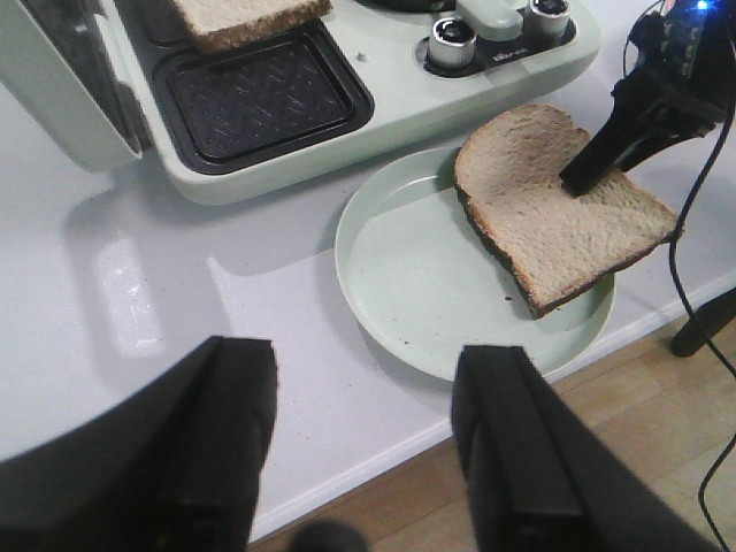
Input: If I'm looking through this camera, how far away is pixel <648, 520>? Roughly is fine. Spell it out.
Output: Seven centimetres.
Input: How far away does pixel <708, 452> sit from the point where this was shot? Roughly is fine. Spell it out.
Output: One hundred twelve centimetres.
Input: Looking at this photo, what's the depth of pixel <452, 504>? Roughly is fine. Spell it out.
Output: Ninety-eight centimetres.
